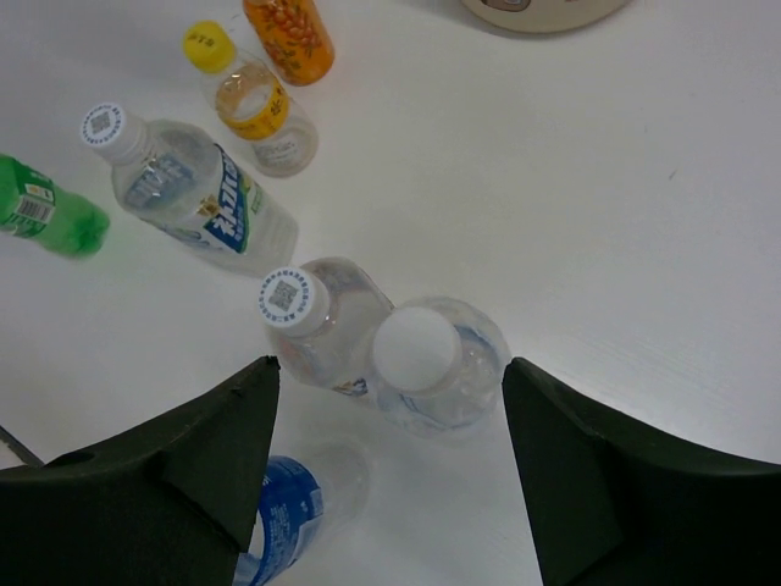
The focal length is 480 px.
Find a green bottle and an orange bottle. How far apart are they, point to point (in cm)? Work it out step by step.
Green bottle: pixel (42, 213), depth ≈ 41.4 cm
Orange bottle: pixel (291, 31), depth ≈ 41.6 cm
Difference across the image ≈ 26.9 cm
Depth difference = 41.6 - 41.4 = 0.2 cm
Total distance = sqrt(difference across the image^2 + depth difference^2) = sqrt(26.9^2 + 0.2^2) = 26.9 cm
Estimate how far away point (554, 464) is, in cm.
10.3
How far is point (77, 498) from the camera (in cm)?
5.5
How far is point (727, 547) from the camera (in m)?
0.06
